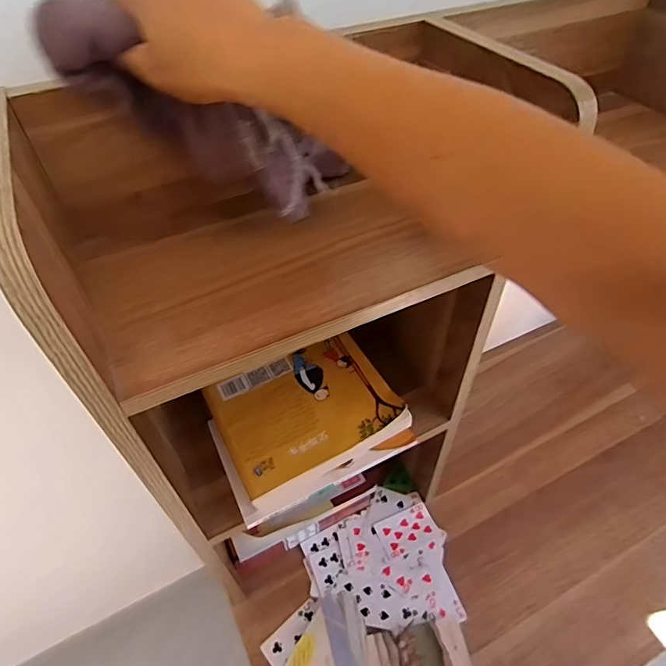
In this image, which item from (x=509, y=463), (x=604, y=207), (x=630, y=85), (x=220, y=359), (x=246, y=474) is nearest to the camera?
(x=604, y=207)

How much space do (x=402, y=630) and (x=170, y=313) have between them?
1.704 feet

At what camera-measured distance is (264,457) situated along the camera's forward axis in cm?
48.5

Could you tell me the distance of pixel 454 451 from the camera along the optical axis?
29.62 inches

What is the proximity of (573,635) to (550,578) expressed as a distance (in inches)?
2.70

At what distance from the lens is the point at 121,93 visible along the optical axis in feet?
0.995

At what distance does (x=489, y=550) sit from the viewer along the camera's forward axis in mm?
676

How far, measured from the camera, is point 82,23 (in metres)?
0.265

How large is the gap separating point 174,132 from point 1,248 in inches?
5.91

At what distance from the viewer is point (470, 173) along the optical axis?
0.221m

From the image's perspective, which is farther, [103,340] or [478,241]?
[103,340]

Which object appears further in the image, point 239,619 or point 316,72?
point 239,619

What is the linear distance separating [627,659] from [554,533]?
0.158 m

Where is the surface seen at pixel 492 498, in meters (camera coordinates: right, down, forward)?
(0.247, 0.257, 0.729)

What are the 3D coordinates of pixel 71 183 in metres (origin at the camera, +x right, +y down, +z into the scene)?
(-0.206, -0.118, 0.370)

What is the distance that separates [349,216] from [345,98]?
158mm

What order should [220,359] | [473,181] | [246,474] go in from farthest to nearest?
[246,474]
[220,359]
[473,181]

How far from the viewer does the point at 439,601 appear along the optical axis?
2.063ft

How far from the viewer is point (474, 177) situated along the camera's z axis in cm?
22.1

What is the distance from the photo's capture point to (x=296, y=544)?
676 mm

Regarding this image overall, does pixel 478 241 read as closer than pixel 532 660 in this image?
Yes

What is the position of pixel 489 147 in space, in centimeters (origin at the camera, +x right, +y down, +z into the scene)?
(7.2, -8.5, 21.4)

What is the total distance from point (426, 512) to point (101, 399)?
56.2 cm
